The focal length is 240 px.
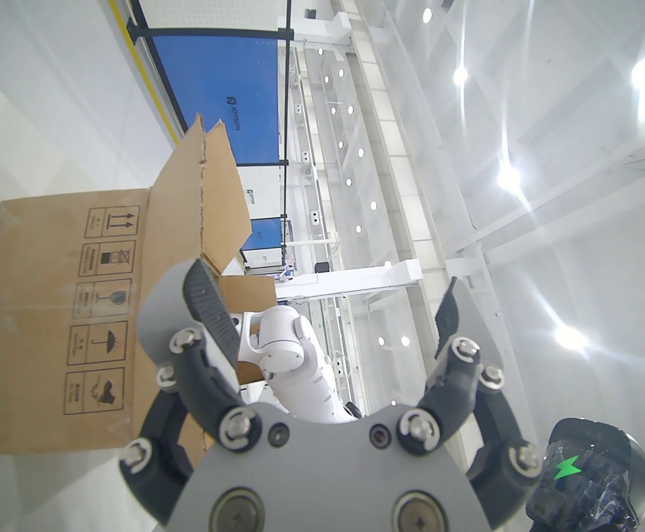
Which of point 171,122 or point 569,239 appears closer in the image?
point 171,122

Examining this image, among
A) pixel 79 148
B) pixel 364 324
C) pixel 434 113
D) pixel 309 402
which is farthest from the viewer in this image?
pixel 364 324

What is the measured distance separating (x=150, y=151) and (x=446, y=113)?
478.6 centimetres

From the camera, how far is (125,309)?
0.660 ft

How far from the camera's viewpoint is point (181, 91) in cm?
212.0

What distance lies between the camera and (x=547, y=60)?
2765 millimetres

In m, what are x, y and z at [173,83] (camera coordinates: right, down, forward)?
(-1.395, -1.628, 2.037)

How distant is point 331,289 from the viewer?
4246 millimetres

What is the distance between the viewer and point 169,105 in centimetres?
224.2

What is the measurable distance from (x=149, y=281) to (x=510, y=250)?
174.91 inches

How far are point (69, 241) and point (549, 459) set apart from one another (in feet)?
2.58

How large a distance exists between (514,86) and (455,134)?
111.5 centimetres

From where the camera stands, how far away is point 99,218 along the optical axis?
8.77 inches

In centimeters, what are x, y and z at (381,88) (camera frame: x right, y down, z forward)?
(119.9, -411.4, 544.8)

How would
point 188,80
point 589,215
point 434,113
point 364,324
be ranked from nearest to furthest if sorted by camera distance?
point 188,80 < point 589,215 < point 434,113 < point 364,324

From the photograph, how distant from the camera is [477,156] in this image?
3935 mm

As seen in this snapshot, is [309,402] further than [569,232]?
No

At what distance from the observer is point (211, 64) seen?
1940mm

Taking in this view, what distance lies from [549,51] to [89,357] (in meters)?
4.90

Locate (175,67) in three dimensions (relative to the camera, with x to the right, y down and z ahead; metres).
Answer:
(-1.294, -1.669, 1.898)

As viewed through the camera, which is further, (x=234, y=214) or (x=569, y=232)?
(x=569, y=232)

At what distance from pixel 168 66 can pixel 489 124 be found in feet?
14.14

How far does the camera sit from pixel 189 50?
1.79 meters
